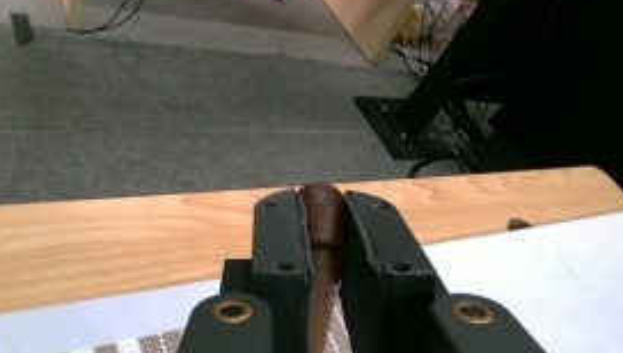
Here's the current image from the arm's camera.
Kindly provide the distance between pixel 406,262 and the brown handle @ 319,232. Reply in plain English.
Pixel 406,262 and the brown handle @ 319,232 are 0.1 ft apart.
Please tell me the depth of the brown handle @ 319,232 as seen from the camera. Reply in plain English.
The brown handle @ 319,232 has a depth from the camera of 0.3 ft.
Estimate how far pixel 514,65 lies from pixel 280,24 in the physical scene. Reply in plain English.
Measured point to point, pixel 280,24 and pixel 514,65 are 3.0 ft apart.
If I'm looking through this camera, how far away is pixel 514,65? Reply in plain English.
Along the camera's viewing axis, pixel 514,65 is 5.2 ft out.
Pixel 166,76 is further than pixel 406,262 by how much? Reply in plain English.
How much farther pixel 166,76 is than pixel 406,262 from the camera: 4.7 ft.
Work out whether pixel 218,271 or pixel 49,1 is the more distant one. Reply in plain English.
Comparing pixel 49,1 and pixel 218,271, the more distant object is pixel 49,1.
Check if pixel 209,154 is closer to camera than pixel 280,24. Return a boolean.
True
